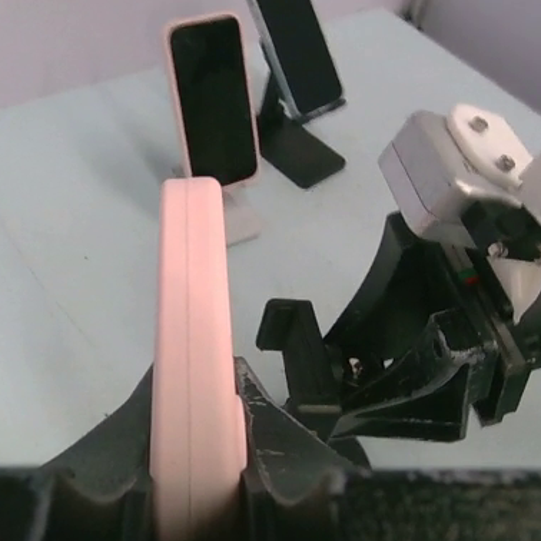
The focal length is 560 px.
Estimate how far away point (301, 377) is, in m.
0.272
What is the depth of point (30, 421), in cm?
43.5
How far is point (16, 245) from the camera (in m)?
0.539
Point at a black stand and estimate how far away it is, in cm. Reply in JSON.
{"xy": [288, 146], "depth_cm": 64.7}
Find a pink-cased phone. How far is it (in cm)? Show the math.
Pixel: (196, 407)
Edge pixels: (153, 372), (234, 372)
Apparent size = 234 − 153 = 81 px
Real size ≈ 1.3 cm
Depth = focal length × real size / apparent size = 560 × 1.3 / 81 = 9.0 cm
